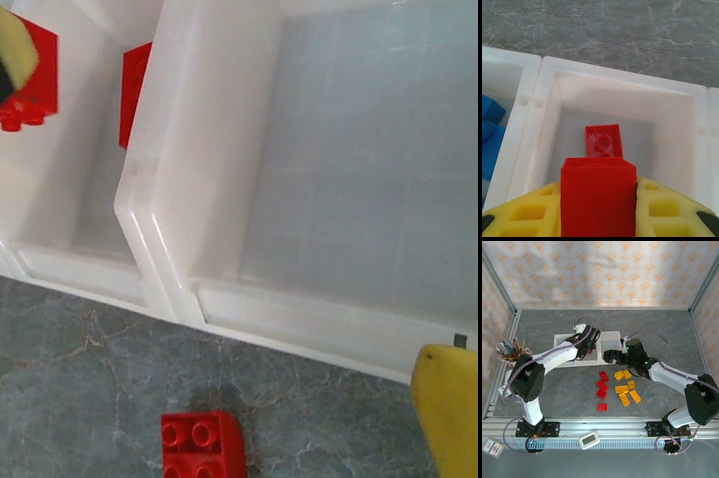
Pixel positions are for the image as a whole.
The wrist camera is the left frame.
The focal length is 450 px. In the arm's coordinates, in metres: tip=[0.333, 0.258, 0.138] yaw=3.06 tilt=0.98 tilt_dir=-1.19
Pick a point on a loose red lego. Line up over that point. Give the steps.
Loose red lego: at (203, 446)
Going straight down, the gripper lands at: (347, 371)
Gap right in the image: about -0.058 m
Gap up in the image: about -0.030 m
Image right, in the arm's axes = (cos(yaw), sin(yaw)) = (cos(3.06), sin(3.06)) = (-0.997, 0.082)
Image up, in the arm's axes = (-sin(yaw), cos(yaw)) = (-0.082, -0.997)
Move = gap right * image right + gap up * image up = -0.058 * (-0.997, 0.082) + (-0.030) * (-0.082, -0.997) = (0.060, 0.025) m
Target = tip + move = (0.333, 0.258) + (0.060, 0.025) = (0.393, 0.283) m
Distance to move = sqrt(0.060^2 + 0.025^2) = 0.065 m
Lined up before moving (within 0.02 m)? 0.065 >= 0.02, so no
